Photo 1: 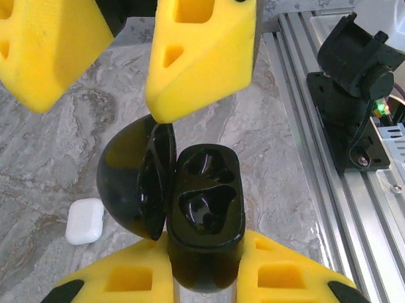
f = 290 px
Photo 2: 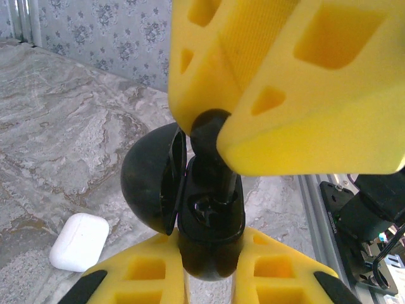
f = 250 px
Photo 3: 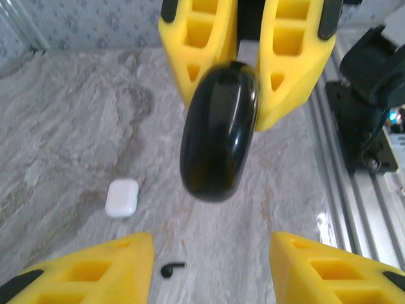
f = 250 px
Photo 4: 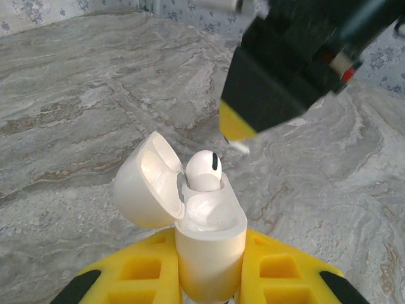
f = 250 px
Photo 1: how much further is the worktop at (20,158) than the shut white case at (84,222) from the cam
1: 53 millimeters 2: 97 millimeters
2
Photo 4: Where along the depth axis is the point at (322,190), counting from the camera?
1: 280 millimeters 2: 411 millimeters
1
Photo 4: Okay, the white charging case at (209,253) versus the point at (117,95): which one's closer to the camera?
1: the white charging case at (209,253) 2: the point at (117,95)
1
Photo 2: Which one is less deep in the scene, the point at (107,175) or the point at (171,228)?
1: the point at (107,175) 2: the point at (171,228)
2
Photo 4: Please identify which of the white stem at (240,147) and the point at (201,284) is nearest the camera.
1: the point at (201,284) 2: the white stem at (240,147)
1
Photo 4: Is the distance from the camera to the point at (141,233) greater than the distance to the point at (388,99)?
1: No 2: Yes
1
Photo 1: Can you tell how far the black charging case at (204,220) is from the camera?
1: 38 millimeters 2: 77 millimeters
2
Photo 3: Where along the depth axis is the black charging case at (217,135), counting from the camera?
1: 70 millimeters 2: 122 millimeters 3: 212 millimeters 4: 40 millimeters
1
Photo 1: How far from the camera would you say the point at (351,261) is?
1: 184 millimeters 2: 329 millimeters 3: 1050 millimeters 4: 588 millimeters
2
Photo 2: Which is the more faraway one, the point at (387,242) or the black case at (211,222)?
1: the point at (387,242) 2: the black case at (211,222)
1
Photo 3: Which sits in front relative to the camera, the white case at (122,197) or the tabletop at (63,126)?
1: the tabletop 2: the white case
2
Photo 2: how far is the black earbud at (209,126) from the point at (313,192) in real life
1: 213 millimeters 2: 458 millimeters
2
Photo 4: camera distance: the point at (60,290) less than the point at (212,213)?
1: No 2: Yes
1
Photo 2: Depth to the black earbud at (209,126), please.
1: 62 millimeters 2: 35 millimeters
1
